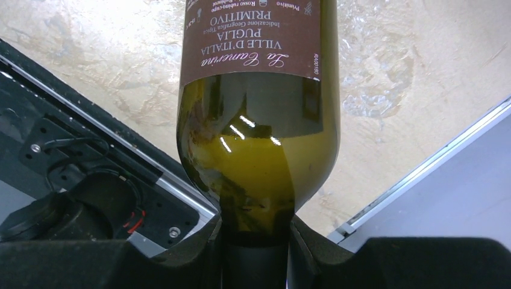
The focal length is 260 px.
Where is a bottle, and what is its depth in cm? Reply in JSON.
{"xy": [258, 117], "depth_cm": 9.0}
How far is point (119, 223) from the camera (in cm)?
26.5
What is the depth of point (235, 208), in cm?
10.1
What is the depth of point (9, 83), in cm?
25.6
